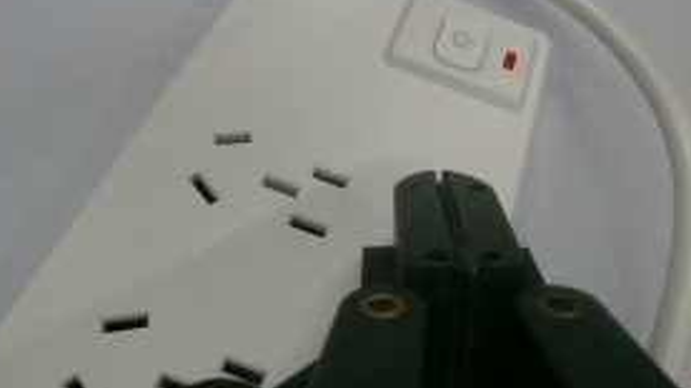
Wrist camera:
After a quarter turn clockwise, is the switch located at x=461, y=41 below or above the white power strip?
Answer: Below
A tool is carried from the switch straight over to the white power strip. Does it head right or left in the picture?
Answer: Left
